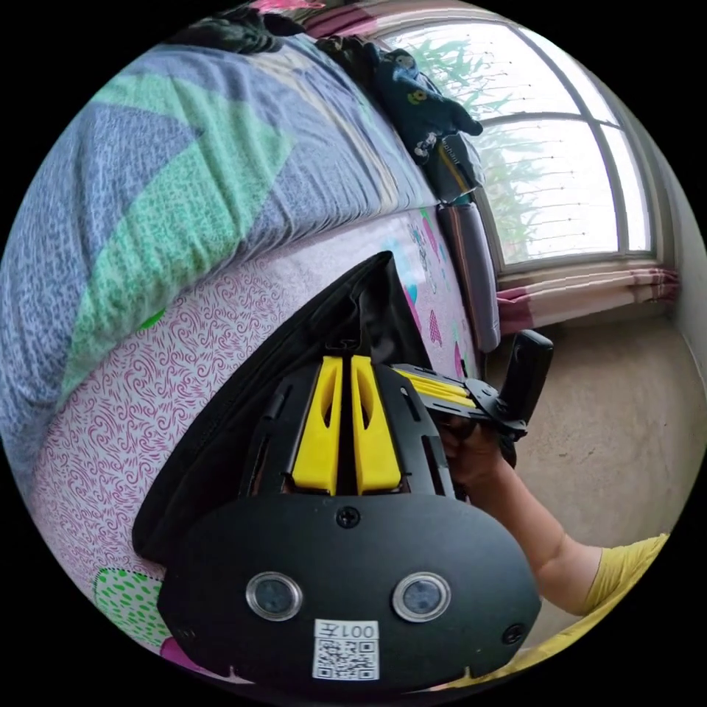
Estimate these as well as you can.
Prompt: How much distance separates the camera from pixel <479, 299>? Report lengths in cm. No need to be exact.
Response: 114 cm

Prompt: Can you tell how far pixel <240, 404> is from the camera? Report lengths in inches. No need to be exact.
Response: 5 in

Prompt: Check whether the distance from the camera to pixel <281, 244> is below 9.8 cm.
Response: no

